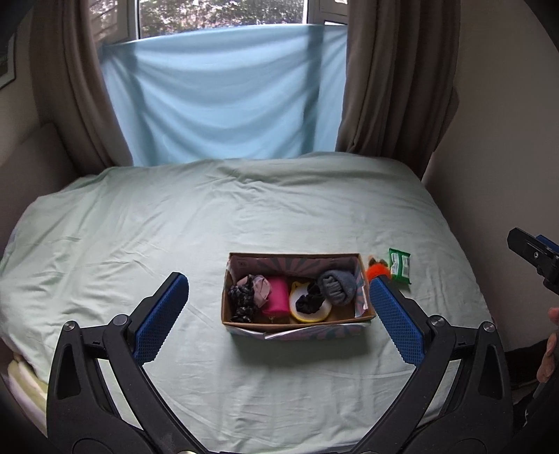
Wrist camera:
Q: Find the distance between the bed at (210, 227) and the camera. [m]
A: The camera depth at the bed at (210, 227) is 0.660 meters.
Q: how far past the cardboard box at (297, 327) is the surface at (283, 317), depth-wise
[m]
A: From the viewpoint, the surface at (283, 317) is farther than the cardboard box at (297, 327) by approximately 0.090 meters.
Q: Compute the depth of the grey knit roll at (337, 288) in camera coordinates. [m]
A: Measured from the camera, the grey knit roll at (337, 288) is 0.462 meters away.
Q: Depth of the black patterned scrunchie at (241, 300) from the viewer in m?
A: The camera sees the black patterned scrunchie at (241, 300) at a depth of 0.423 meters.
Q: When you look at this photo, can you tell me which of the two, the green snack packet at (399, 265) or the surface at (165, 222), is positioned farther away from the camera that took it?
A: Between the green snack packet at (399, 265) and the surface at (165, 222), the one lying at greater depth is the surface at (165, 222).
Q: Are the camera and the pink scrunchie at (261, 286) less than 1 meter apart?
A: Yes.
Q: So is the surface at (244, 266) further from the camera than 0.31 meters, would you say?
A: Yes.
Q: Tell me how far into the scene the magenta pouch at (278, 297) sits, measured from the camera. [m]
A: In this image, the depth of the magenta pouch at (278, 297) is roughly 0.469 meters.
